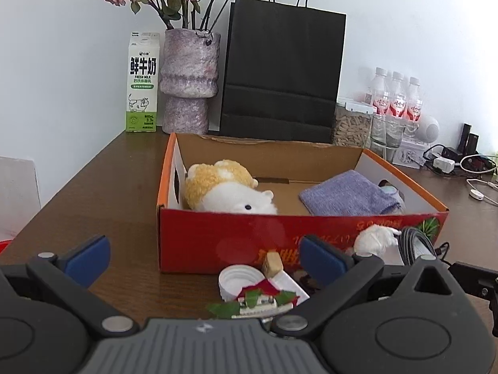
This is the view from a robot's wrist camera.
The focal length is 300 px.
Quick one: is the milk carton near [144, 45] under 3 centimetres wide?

no

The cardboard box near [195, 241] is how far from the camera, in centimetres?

24.7 centimetres

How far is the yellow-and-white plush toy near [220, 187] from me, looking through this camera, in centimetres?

32.9 centimetres

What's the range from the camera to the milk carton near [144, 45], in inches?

24.5 inches

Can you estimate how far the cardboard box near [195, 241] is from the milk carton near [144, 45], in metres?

0.517 metres

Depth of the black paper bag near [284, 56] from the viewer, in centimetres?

60.2 centimetres

